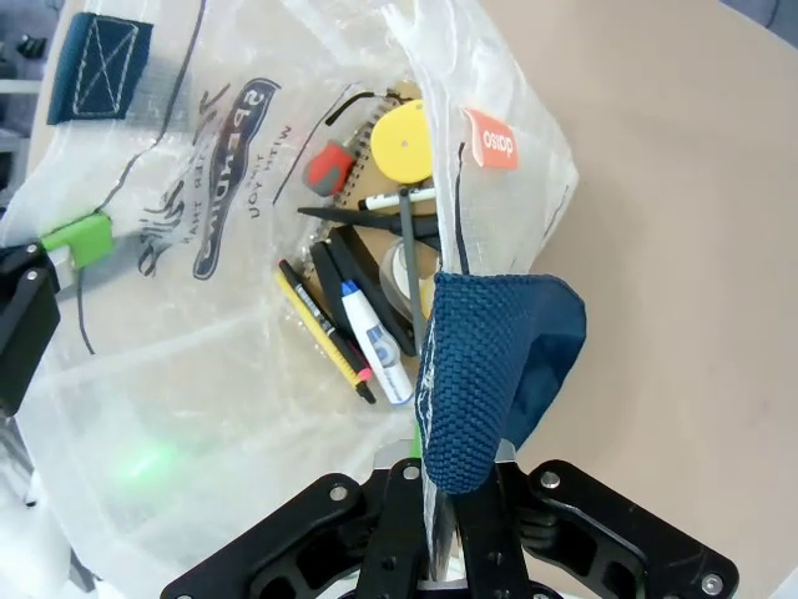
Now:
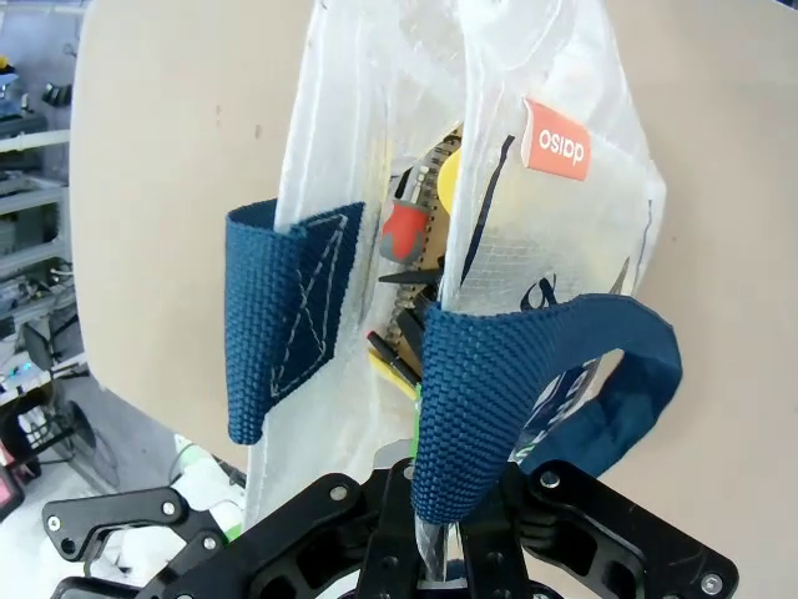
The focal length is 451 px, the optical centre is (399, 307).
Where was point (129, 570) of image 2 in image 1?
[33, 507]
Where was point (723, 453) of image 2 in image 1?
[635, 405]
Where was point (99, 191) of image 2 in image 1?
hidden
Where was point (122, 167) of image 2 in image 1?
hidden
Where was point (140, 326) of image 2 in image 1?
hidden
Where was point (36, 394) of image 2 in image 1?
out of view
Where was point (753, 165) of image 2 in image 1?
[669, 125]
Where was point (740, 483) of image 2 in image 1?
[652, 441]
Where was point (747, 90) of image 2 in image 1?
[669, 62]
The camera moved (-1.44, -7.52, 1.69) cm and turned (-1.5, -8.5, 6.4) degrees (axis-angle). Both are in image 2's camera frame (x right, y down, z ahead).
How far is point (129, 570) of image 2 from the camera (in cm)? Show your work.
Match in image 1: (33, 507)
Lens distortion: too large to triangulate
Estimated depth ≈ 51.1 cm
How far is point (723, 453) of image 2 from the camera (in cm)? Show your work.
Match in image 1: (635, 405)
Lens distortion: too large to triangulate
Estimated depth ≈ 30.4 cm
